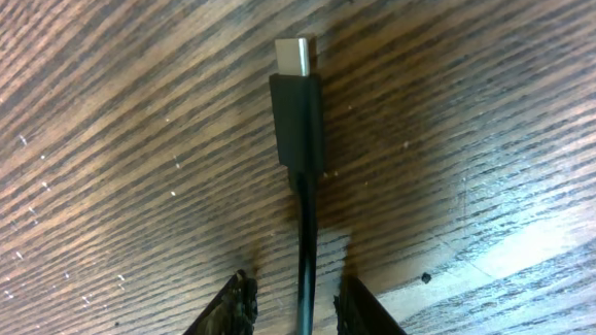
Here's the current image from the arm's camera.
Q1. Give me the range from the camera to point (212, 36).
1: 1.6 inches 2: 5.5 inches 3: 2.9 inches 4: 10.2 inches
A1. 3

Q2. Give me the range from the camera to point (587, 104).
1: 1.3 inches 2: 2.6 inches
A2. 2

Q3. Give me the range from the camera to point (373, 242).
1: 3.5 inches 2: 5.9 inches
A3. 1

